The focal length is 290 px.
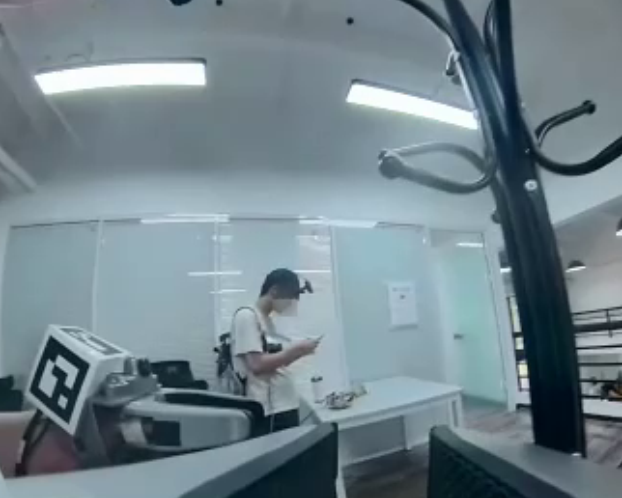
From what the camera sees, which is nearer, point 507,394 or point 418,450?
point 418,450

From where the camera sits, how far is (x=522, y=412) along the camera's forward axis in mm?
2337

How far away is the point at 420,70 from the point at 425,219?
1.538 metres

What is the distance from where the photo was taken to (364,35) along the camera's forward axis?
7.308 feet

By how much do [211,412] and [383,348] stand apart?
2.616 meters

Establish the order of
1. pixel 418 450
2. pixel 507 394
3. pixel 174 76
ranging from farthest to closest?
pixel 507 394 → pixel 418 450 → pixel 174 76

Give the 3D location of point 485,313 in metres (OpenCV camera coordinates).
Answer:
(1.991, 0.729, 2.898)

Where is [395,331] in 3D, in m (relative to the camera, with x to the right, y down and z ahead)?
(0.789, 0.790, 2.650)

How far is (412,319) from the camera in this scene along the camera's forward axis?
2.714 metres

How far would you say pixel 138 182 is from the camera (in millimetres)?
2682

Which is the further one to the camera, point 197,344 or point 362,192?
point 362,192

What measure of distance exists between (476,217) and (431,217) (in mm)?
682

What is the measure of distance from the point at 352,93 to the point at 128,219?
215.1 cm

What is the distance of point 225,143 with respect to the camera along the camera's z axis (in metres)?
2.917

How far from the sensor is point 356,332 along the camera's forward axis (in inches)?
101.85

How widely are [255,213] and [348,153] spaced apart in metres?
1.194

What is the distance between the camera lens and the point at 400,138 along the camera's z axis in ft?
10.140

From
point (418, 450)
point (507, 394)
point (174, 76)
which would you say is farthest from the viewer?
point (507, 394)

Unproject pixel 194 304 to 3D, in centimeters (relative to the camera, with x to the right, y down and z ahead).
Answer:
(-99.9, 44.4, 247.4)

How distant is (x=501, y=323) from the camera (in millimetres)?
2836

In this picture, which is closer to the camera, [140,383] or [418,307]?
[140,383]

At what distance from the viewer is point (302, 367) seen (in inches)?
95.50

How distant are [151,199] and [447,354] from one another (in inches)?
127.38
